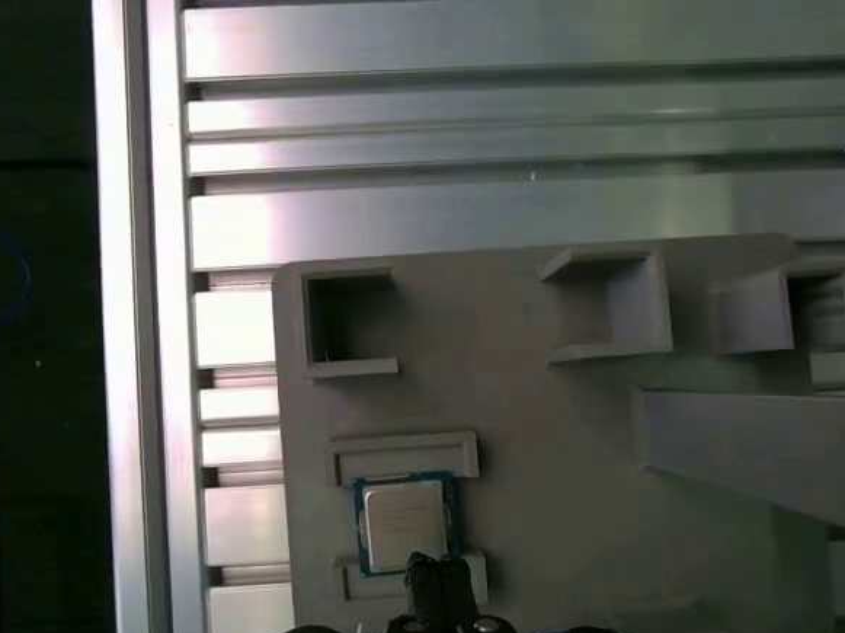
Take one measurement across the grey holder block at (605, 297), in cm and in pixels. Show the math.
True span ≈ 3.8 cm
Endpoints: (600, 246), (611, 356)
Span in the image = √((611 − 600)² + (356 − 246)²) = 111 px
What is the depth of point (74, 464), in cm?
105.4
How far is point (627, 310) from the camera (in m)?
0.217
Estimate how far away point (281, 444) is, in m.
0.233
